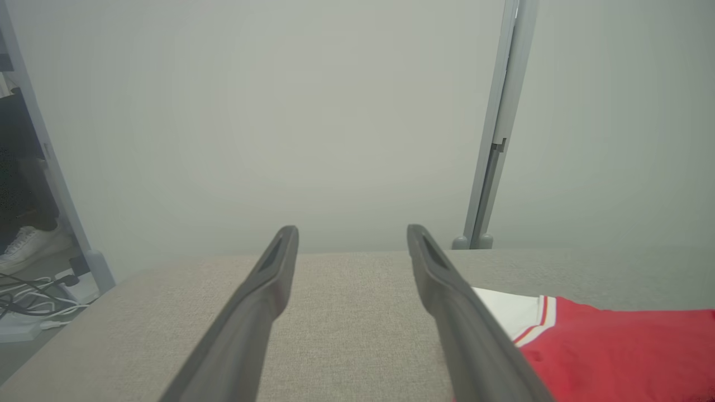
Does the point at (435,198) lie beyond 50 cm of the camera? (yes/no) Yes.
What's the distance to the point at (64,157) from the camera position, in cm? About 57.5 cm from the camera.
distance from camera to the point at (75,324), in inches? Close to 12.1 in.
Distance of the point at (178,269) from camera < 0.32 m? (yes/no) No.
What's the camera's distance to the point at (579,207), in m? That's 0.745 m.
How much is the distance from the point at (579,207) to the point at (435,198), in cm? Looks like 42.0 cm.
